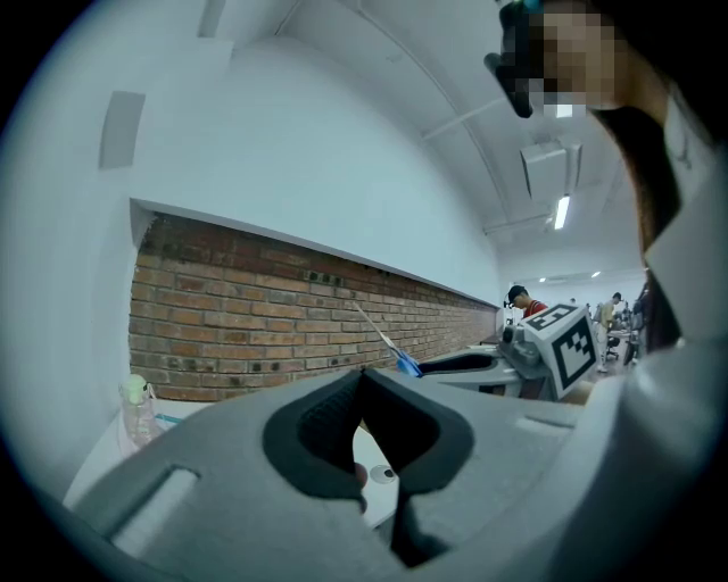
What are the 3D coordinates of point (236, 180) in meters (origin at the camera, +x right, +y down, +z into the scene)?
(-0.446, -0.379, 0.456)

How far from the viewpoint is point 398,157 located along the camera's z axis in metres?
1.13

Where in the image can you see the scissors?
[398, 357]

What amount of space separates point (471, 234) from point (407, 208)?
171.4 cm

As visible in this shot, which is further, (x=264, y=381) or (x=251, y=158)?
(x=264, y=381)

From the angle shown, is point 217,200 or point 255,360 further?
point 255,360

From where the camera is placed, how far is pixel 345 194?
77.1 centimetres

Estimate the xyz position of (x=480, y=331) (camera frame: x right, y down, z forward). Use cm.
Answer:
(211.1, 77.5, 271.3)

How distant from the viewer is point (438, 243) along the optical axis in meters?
1.39

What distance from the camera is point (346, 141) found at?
79.5cm

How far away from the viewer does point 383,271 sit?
43.98 inches

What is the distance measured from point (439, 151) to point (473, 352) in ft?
8.84

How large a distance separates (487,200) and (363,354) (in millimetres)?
3445

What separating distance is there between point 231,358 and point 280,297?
319 mm

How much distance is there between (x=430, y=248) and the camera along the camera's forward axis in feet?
4.23

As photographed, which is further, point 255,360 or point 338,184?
point 338,184

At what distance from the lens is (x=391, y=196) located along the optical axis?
3.326 ft

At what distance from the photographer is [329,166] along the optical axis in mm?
717
